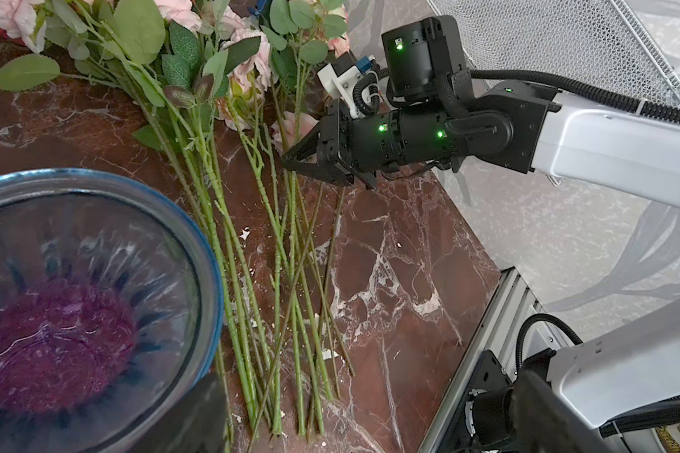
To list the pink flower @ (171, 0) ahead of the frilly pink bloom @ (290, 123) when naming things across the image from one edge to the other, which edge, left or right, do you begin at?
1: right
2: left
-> 2
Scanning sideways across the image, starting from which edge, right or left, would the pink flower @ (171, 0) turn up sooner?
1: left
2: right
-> 1
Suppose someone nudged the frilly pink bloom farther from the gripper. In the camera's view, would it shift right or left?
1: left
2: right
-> 1
